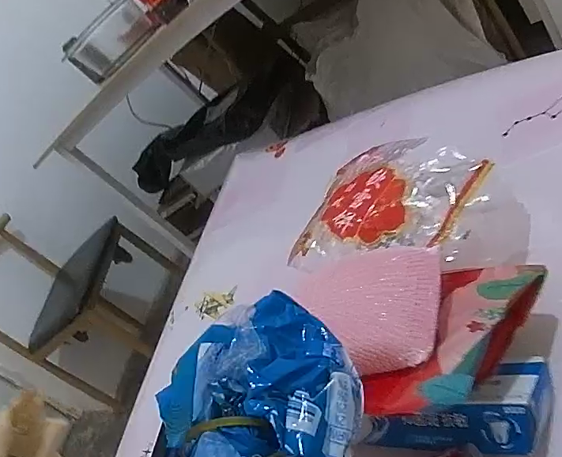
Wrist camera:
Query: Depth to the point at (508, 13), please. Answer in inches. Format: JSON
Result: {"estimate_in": 52.0}
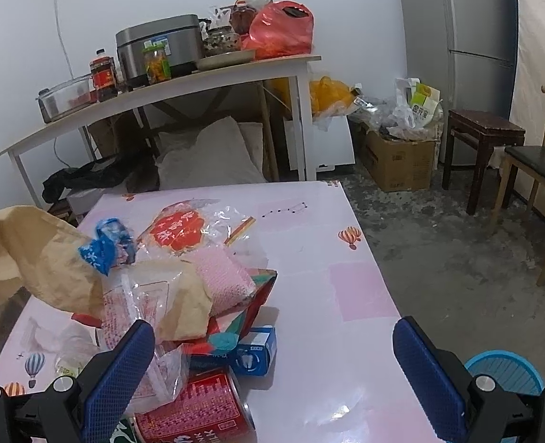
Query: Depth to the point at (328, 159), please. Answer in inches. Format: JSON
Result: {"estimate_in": 64.2}
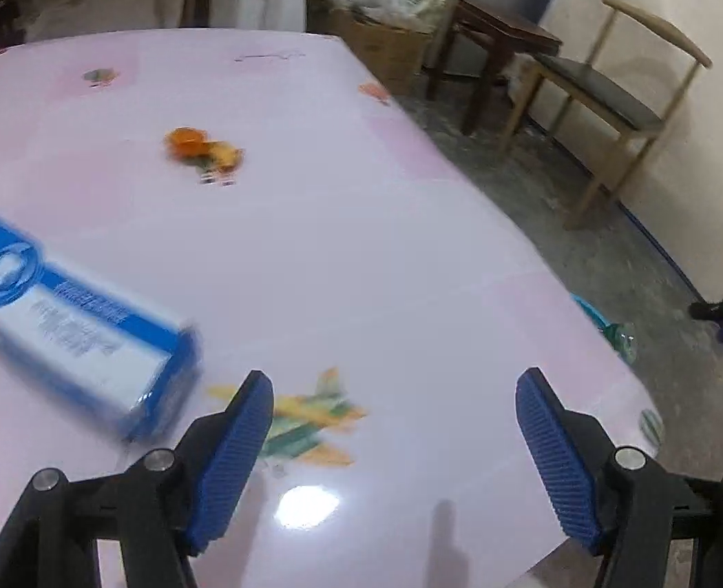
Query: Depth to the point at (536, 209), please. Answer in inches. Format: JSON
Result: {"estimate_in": 47.3}
